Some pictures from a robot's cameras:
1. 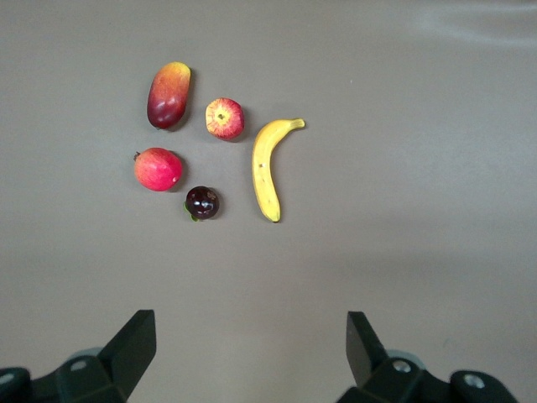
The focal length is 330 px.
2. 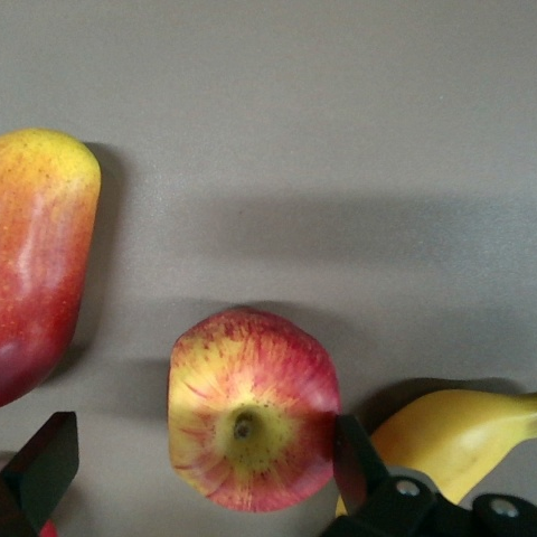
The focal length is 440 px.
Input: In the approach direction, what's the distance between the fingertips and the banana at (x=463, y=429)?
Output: 1.1 cm.
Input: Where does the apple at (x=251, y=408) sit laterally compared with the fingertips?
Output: Right: 1.7 cm.
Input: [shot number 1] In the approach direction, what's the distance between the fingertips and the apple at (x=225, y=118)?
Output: 39.9 cm.
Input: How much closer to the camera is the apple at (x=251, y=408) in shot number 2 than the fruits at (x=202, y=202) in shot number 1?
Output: 43.0 cm.
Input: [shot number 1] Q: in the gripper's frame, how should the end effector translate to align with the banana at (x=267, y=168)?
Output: Right: 0.3 cm, then up: 9.1 cm.
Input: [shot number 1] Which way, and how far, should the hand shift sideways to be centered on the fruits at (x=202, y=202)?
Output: Left: 11.1 cm.
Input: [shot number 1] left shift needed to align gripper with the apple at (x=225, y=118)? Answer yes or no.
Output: Yes.
